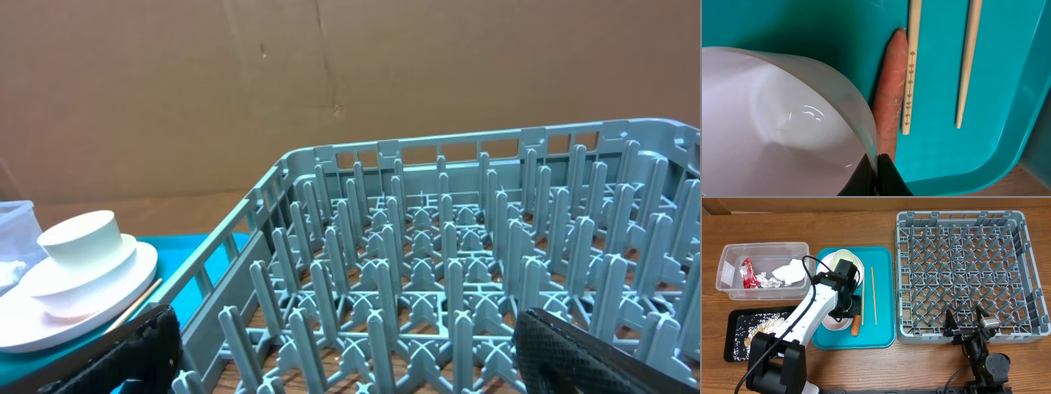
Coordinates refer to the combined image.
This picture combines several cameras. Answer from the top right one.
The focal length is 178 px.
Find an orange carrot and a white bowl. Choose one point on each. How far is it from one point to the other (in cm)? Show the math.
Orange carrot: at (889, 103), depth: about 12.6 cm
White bowl: at (783, 119), depth: about 13.2 cm
Offset in the image plane: about 7.9 cm
Depth offset = 13.2 - 12.6 = 0.6 cm
Straight-line distance = sqrt(offset in the image plane^2 + depth offset^2) = sqrt(7.9^2 + 0.6^2) = 7.9 cm
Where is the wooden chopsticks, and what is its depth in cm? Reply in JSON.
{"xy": [909, 70], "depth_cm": 13.1}
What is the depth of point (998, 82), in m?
0.154
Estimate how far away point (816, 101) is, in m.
0.126
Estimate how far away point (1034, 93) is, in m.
0.152
